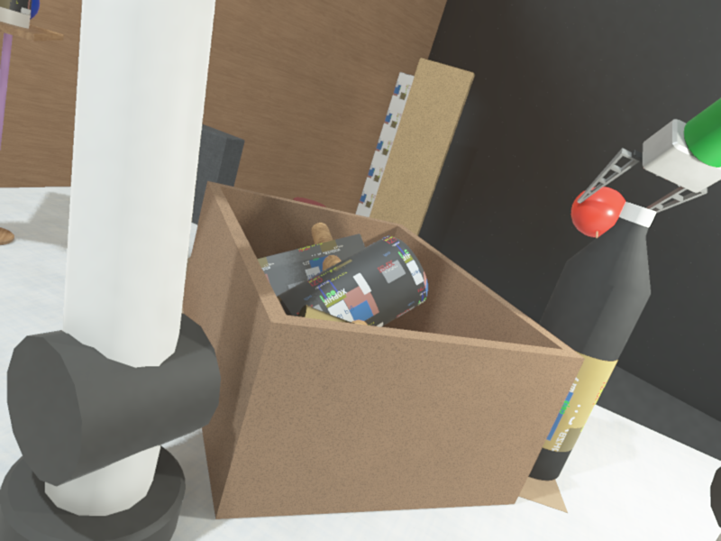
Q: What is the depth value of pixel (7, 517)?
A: 0.320 metres
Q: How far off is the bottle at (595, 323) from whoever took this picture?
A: 0.536 metres
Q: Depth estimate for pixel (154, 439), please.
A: 0.329 metres
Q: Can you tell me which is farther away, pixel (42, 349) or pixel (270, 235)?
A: pixel (270, 235)
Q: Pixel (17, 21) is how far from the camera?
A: 0.618 metres
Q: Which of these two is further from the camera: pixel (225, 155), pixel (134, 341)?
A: pixel (225, 155)
